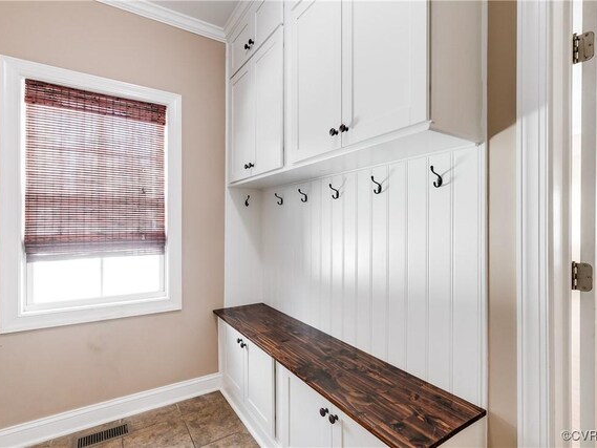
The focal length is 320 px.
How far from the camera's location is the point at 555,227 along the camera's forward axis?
105 cm

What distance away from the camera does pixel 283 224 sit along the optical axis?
237 cm

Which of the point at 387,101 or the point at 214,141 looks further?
the point at 214,141

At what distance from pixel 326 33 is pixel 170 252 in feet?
5.61

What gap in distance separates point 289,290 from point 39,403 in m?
1.66

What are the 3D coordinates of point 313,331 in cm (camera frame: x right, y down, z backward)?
(9, 67, -203)

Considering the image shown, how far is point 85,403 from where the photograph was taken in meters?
2.02

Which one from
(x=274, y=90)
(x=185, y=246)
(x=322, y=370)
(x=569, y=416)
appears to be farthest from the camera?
(x=185, y=246)

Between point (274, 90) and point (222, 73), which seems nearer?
point (274, 90)

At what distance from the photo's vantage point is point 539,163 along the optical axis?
106 centimetres

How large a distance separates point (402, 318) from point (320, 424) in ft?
1.95

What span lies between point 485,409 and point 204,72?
103 inches

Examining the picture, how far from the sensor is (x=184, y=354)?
2.36 m

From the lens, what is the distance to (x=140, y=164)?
2209 mm

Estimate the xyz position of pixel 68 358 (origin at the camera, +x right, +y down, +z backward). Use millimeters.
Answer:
(-1438, 840, -1976)

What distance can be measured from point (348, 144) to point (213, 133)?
1.49 m

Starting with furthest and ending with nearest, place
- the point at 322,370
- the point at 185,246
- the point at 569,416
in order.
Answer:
the point at 185,246, the point at 322,370, the point at 569,416

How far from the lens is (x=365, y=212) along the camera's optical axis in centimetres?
170

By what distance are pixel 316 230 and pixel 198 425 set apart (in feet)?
4.73

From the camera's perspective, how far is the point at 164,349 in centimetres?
228

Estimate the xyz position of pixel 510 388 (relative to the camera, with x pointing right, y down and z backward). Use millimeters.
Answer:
(734, 572, -1135)

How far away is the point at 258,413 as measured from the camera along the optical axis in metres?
1.89

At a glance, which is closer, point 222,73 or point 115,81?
point 115,81
